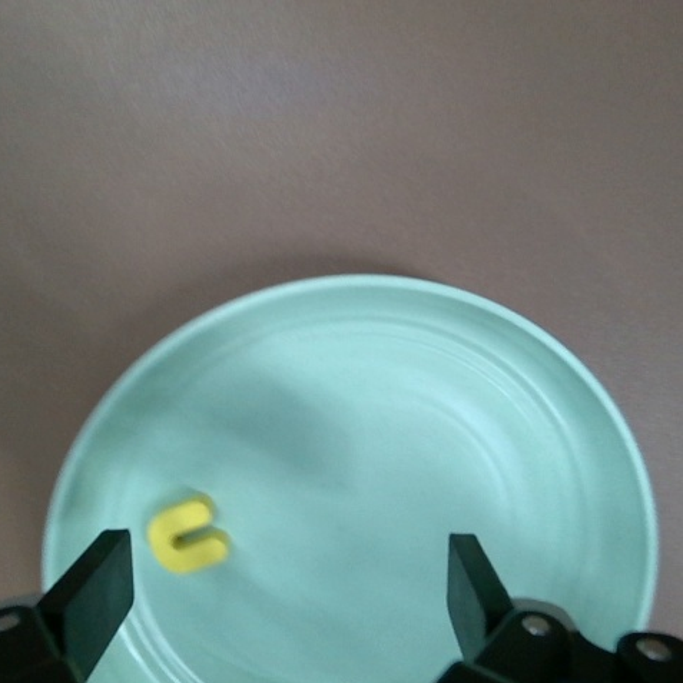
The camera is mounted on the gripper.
Prompt: How much more must the gripper move forward for its fingers to be level with the plate @ [443, 387]?
A) 3.3 centimetres
B) 1.5 centimetres
Response: A) 3.3 centimetres

Prompt: Q: lateral offset of the plate @ [443, 387] from the end effector's fingertips.
A) 5.0 centimetres right
B) 5.0 centimetres left
Response: A) 5.0 centimetres right

